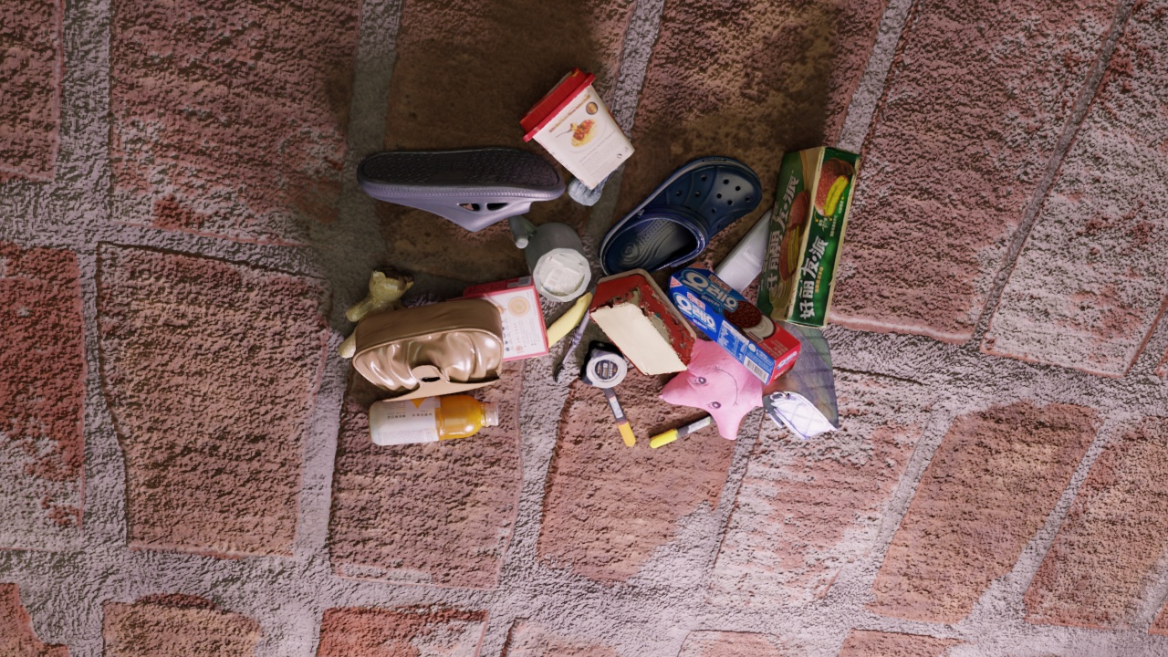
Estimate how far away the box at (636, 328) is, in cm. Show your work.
Endpoints: (603, 277), (681, 371)
Actual size ~ 17.6 cm
Size in pixels = sqrt((681 - 603)**2 + (371 - 277)**2) = 122 px
Focal length ~ 840 px
Distance from the camera = focal length * actual size / size in pixels = 840 * 17.6 / 122 = 121.2 cm
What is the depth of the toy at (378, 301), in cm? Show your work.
Endpoints: (398, 273), (342, 357)
Actual size ~ 14.3 cm
Size in pixels = sqrt((398 - 342)**2 + (357 - 273)**2) = 101 px
Distance from the camera = focal length * actual size / size in pixels = 840 * 14.3 / 101 = 118.9 cm
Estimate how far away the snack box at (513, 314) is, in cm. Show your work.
Endpoints: (498, 280), (514, 360)
Actual size ~ 11.7 cm
Size in pixels = sqrt((514 - 498)**2 + (360 - 280)**2) = 82 px
Distance from the camera = focal length * actual size / size in pixels = 840 * 11.7 / 82 = 119.9 cm
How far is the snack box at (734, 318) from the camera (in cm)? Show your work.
Endpoints: (672, 273), (789, 371)
Actual size ~ 21.4 cm
Size in pixels = sqrt((789 - 672)**2 + (371 - 273)**2) = 153 px
Distance from the camera = focal length * actual size / size in pixels = 840 * 21.4 / 153 = 117.5 cm
